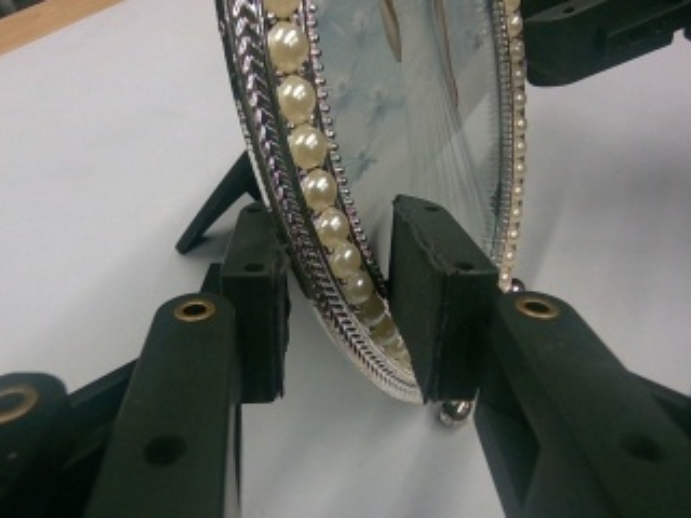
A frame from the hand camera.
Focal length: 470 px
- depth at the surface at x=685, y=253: 22.3 centimeters
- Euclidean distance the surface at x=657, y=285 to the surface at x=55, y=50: 38.2 centimeters
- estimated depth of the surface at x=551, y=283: 20.5 centimeters
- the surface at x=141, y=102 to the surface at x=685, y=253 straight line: 29.5 centimeters
